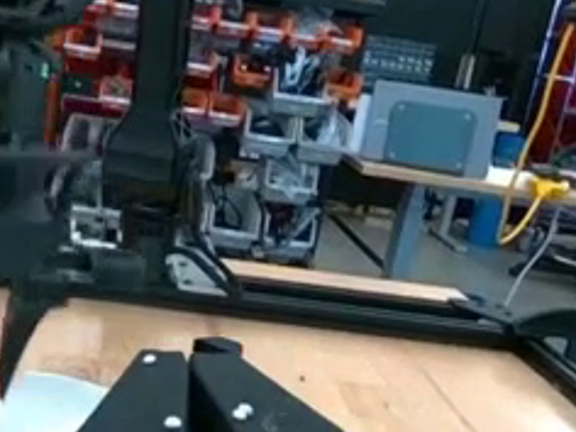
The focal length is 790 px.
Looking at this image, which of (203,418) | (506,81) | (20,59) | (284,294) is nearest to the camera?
(203,418)

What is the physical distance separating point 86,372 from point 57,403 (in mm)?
99

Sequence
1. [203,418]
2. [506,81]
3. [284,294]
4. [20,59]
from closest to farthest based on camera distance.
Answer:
[203,418]
[20,59]
[284,294]
[506,81]

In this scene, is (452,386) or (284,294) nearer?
(452,386)

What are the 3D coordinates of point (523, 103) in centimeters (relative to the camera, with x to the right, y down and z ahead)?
(103.1, -50.9, 391.6)

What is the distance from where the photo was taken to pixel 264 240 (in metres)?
2.298

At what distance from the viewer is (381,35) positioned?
3802 mm

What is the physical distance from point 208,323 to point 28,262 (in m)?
0.321

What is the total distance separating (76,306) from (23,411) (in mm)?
233

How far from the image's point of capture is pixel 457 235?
3.913 m

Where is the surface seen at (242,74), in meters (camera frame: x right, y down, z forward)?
(-0.133, -0.388, 2.192)

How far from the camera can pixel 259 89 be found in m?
2.205

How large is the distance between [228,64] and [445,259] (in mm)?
1782

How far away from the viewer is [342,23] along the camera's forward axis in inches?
88.92

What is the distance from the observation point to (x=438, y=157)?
2.310m

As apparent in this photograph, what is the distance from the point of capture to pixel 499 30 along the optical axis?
392.3 cm

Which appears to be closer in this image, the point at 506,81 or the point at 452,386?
the point at 452,386

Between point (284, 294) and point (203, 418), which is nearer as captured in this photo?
point (203, 418)

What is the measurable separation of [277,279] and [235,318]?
0.314 ft

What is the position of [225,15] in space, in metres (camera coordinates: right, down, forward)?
(-0.177, -0.544, 2.163)

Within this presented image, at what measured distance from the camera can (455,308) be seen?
32.76 inches

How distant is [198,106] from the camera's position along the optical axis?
7.289 feet

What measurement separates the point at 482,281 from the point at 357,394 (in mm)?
2951
